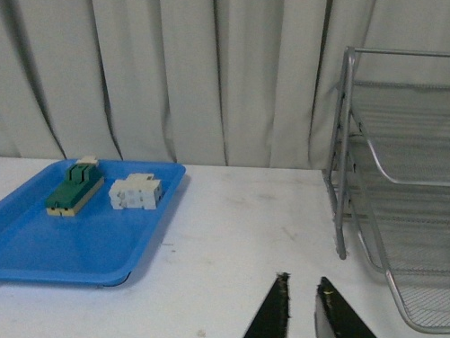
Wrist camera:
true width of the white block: 8.5 cm
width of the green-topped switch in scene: 5.9 cm
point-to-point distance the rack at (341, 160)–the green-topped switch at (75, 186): 44.4 cm
